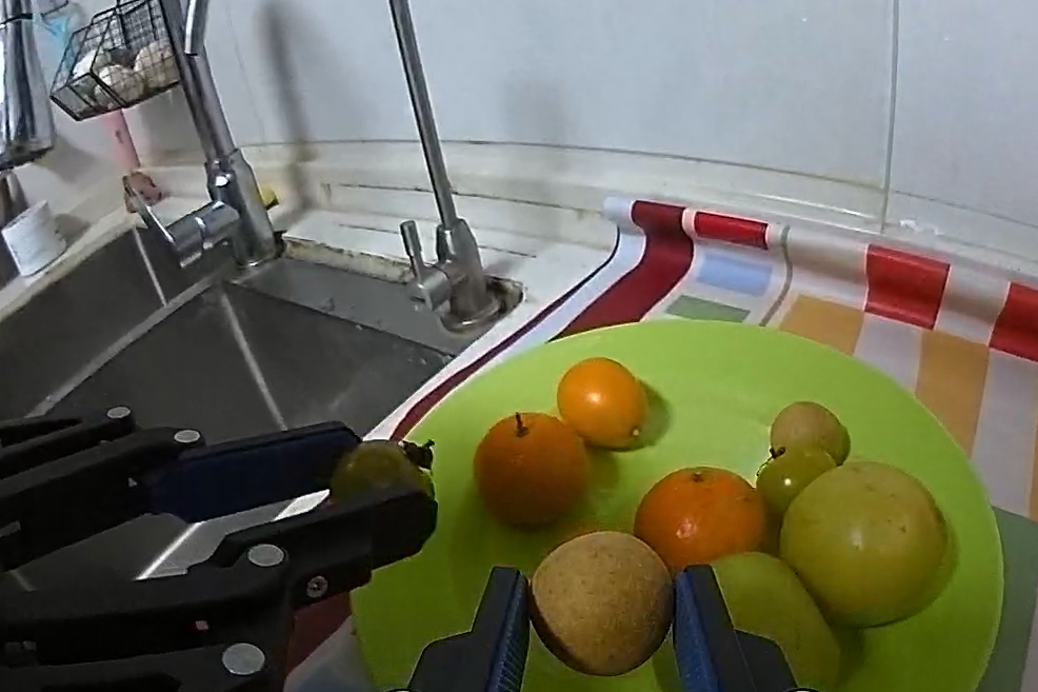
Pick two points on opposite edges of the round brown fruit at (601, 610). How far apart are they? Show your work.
Physical size: about 2.7 cm
Edge pixels: (601, 531), (601, 676)
Size in pixels = 676 - 531 = 145 px
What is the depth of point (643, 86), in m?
0.334
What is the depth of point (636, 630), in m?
0.108
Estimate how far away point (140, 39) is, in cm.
57.5
